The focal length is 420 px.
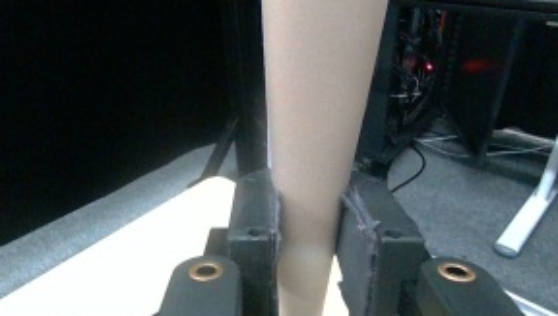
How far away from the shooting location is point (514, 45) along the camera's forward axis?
55.23 inches

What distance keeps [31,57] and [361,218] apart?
1438 mm

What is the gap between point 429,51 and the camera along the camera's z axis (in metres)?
1.912

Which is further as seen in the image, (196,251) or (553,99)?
(553,99)

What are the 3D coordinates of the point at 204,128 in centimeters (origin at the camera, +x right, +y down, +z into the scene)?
(-33.3, -12.7, 187.8)

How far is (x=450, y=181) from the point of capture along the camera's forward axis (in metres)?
1.711

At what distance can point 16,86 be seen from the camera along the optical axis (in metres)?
1.252

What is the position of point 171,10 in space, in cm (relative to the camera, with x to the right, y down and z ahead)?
(-39.5, -53.6, 156.4)

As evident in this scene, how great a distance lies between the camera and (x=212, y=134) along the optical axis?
192.3cm

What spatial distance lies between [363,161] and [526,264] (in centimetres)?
70.5

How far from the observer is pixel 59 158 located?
1.426m

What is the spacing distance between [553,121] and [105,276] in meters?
1.982

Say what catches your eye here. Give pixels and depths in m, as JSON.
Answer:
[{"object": "pale handle", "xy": [310, 179], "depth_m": 0.086}]

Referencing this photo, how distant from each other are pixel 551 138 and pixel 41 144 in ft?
6.781

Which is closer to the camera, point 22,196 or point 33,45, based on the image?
point 33,45

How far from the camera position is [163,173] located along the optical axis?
1.809 metres

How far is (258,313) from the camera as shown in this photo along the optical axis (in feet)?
0.254
